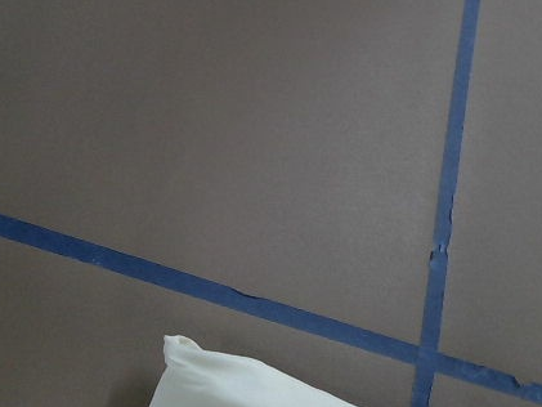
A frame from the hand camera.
Q: Tell me the distance from the viewpoint to the spot at (66, 142). Report lengths in mm.
A: 292 millimeters
Q: What depth would a depth sensor at the camera report for the spot at (223, 102) (mm)?
A: 321 millimeters
Q: Measure the straight-line distance from the spot at (444, 106) to the spot at (524, 304). Report lengths in mm.
A: 121 millimeters
